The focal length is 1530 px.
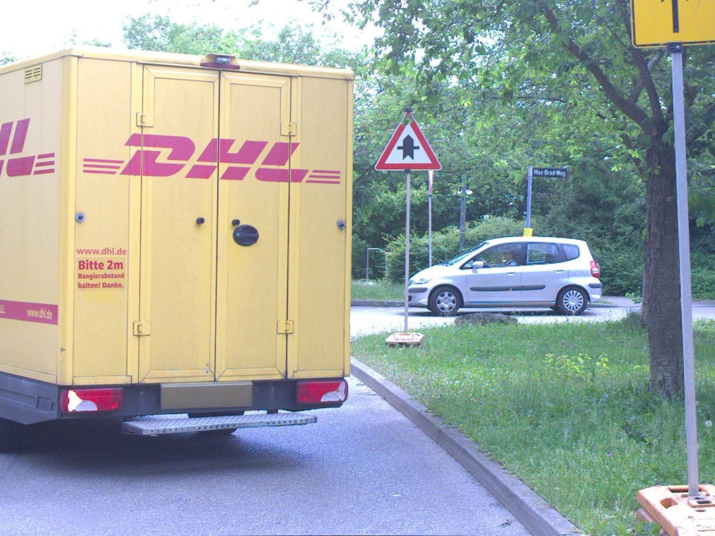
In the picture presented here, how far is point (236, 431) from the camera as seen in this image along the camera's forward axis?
376 inches

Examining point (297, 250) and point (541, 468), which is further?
point (297, 250)

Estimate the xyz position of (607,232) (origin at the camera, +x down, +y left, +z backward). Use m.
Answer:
(-0.83, -5.92, -36.34)

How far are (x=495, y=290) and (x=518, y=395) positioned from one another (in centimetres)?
1652

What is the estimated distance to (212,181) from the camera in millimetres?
9629

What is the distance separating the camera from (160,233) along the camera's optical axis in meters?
9.47

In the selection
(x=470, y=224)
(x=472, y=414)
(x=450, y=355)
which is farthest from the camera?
(x=470, y=224)

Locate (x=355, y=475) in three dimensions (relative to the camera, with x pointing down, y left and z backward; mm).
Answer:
(1344, 10, -10002)

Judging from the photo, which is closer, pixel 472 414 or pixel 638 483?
pixel 638 483

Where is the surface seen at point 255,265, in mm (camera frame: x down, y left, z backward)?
(-15, 652, -9806)

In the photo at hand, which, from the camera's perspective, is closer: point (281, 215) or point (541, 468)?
point (541, 468)

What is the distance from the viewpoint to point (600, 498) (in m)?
7.98

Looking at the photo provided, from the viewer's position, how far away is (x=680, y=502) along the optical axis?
24.6 feet

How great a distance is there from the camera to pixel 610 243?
36053mm

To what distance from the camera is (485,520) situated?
27.7ft

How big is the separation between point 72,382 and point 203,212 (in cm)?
134

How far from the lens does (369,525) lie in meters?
8.22

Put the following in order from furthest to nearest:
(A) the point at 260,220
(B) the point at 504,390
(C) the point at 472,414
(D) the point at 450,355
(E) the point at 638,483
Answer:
(D) the point at 450,355 > (B) the point at 504,390 > (C) the point at 472,414 > (A) the point at 260,220 > (E) the point at 638,483

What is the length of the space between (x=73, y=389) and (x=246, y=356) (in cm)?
115

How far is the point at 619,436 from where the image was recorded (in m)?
9.36

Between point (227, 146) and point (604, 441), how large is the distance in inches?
123

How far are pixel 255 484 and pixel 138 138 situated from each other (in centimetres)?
226

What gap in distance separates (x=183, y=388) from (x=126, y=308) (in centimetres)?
62
